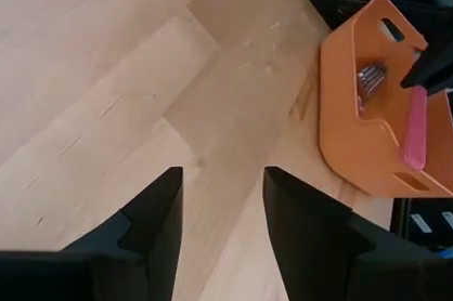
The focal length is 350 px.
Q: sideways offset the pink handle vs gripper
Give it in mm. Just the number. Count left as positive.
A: -180
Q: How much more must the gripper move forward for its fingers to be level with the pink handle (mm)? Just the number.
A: 174
